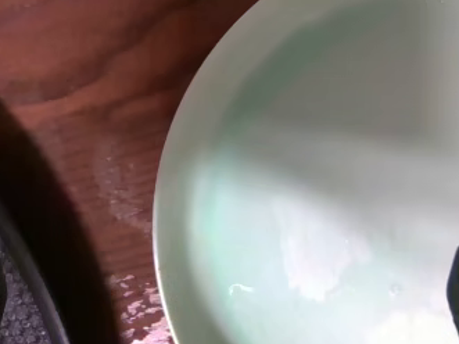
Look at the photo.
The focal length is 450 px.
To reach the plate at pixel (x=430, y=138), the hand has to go right.
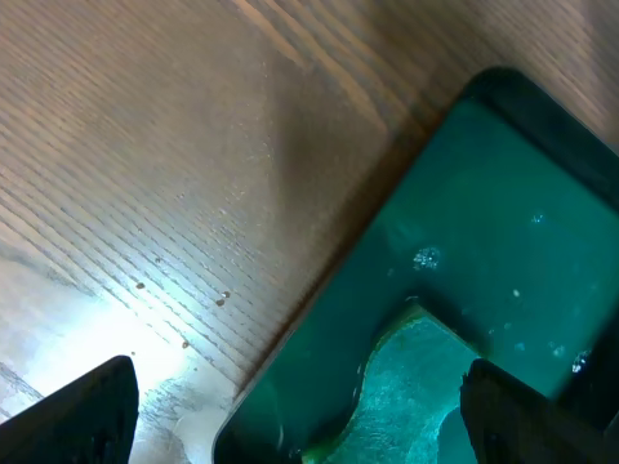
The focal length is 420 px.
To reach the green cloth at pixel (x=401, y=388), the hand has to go right.
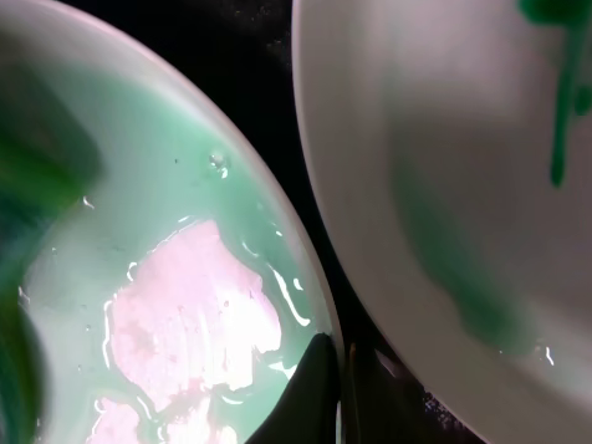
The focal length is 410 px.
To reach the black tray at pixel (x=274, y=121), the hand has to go left.
